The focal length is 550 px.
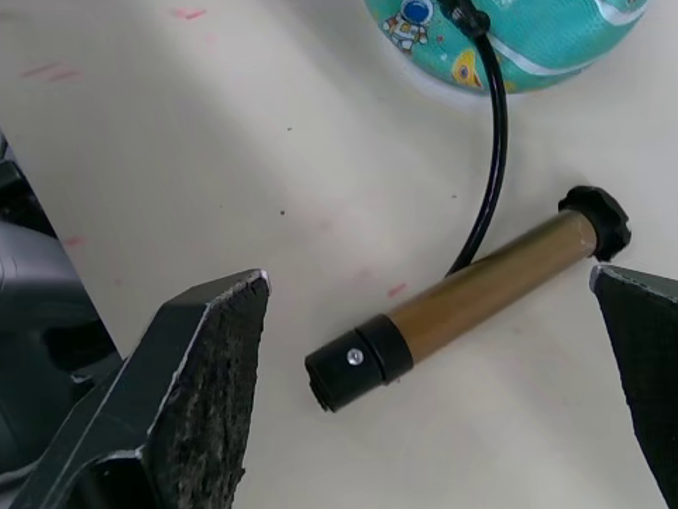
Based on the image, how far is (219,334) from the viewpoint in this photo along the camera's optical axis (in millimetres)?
78

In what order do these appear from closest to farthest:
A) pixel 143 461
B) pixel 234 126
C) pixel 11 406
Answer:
pixel 143 461
pixel 234 126
pixel 11 406

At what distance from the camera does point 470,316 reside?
0.869 ft

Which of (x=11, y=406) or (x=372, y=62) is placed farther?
(x=11, y=406)

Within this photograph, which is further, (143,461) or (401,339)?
(401,339)

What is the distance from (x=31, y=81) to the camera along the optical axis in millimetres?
329

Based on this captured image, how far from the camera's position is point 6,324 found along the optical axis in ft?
1.624

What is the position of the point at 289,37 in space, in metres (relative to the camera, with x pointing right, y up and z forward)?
(-0.032, 0.139, 0.356)

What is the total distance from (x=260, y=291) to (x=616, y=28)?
0.805ft

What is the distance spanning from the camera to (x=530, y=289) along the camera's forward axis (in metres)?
0.278

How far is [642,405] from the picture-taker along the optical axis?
3.31 inches

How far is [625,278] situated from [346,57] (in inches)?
11.69

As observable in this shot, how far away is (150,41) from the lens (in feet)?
1.136

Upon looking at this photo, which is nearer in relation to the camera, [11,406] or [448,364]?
[448,364]

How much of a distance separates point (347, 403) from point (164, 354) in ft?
0.625

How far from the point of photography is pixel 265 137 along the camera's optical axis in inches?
12.79

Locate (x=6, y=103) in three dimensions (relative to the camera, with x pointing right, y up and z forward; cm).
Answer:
(-18.8, 8.5, 32.2)

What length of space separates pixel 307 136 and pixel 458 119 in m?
0.095

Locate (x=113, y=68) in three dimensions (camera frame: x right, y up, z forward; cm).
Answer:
(-13.4, 11.1, 33.6)

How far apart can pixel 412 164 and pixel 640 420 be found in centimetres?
25.3

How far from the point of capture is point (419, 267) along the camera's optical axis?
11.78 inches

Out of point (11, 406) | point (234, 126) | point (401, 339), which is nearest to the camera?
point (401, 339)

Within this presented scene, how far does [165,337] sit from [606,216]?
27.2 cm
